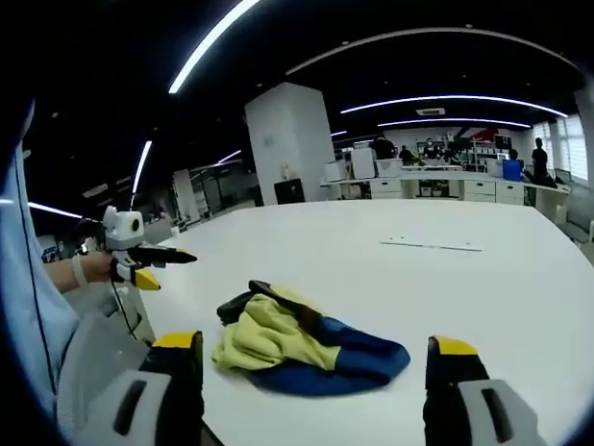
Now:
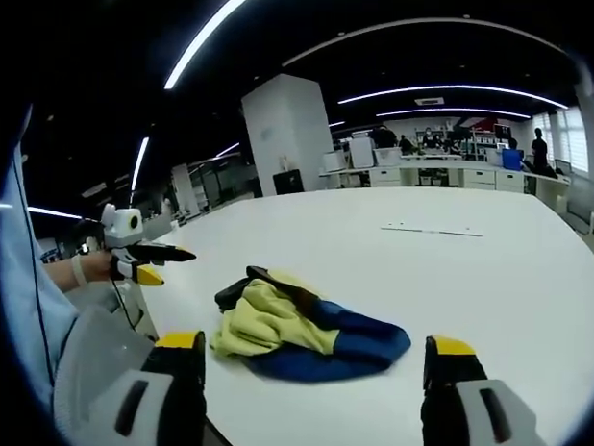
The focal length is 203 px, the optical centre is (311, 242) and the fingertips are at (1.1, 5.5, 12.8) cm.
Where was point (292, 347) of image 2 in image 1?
[295, 363]
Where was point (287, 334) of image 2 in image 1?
[290, 349]
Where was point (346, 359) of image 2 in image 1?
[347, 375]
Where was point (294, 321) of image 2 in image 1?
[297, 337]
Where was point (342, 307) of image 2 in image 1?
[344, 324]
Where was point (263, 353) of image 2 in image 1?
[266, 367]
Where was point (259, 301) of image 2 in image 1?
[262, 316]
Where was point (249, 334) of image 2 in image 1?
[252, 349]
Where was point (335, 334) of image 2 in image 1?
[337, 350]
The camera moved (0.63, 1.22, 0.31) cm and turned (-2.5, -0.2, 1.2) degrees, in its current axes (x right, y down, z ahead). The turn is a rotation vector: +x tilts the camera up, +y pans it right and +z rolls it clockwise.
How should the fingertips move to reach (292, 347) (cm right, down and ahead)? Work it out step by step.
Same point in image 1: (295, 363)
Lens distortion: too large to triangulate
Depth by eye ≈ 22.1 cm
Right of the camera ≈ -2.3 cm
Down from the camera ≈ 12.7 cm
Offset = (right, down, depth) - fingertips = (-2.3, 12.7, 22.1) - (1.1, 5.5, 12.8) = (-3.4, 7.2, 9.3) cm
Between the fingers? no
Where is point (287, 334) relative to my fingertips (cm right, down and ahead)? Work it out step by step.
Same point in image 1: (290, 349)
Lens distortion: small
With the camera's turn undone = (290, 349) rotated by (2.5, 0.2, -1.2) degrees = (293, 338)
Shift in x = 293 - 287 = 6 px, too small to triangulate
Depth by eye ≈ 22.3 cm
Right of the camera ≈ -2.9 cm
Down from the camera ≈ 10.9 cm
Offset = (right, down, depth) - fingertips = (-2.9, 10.9, 22.3) - (1.1, 5.5, 12.8) = (-4.0, 5.4, 9.5) cm
Between the fingers? no
